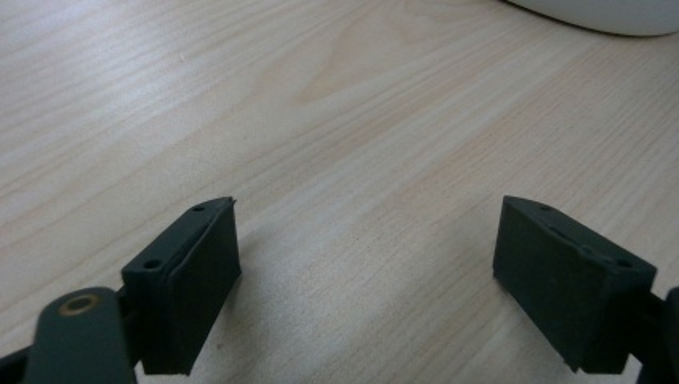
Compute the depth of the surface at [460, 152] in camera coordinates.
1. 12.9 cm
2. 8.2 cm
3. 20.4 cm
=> 1.
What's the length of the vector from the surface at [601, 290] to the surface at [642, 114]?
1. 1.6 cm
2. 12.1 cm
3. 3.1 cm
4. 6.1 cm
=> 2.
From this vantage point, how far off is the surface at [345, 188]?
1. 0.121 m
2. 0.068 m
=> 1.
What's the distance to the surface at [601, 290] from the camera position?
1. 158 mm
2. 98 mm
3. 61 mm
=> 3.
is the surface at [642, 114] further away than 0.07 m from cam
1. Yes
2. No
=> 1.
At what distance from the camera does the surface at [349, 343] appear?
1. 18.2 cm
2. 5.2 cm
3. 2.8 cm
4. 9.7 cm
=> 4.
